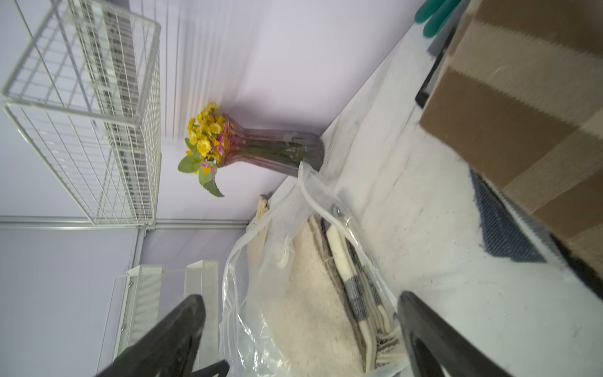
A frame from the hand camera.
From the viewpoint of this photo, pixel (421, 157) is 11 in away.
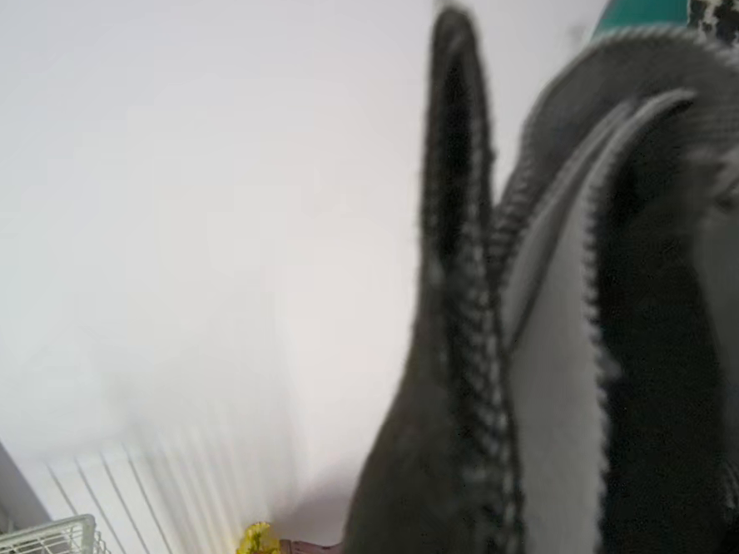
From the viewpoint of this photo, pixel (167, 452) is 17 in away.
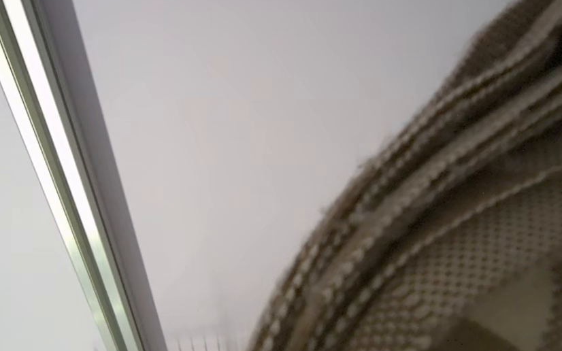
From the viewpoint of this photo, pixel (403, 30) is 13 in away.
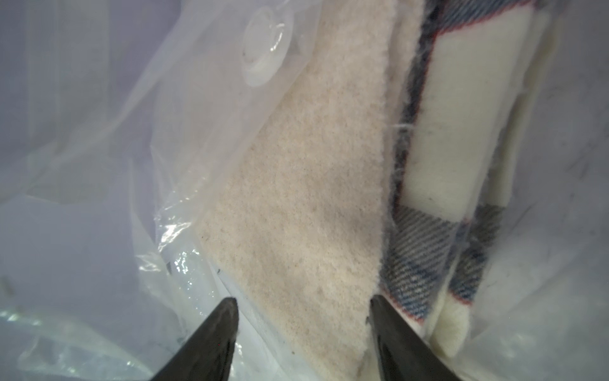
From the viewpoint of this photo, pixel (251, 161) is 7 in away.
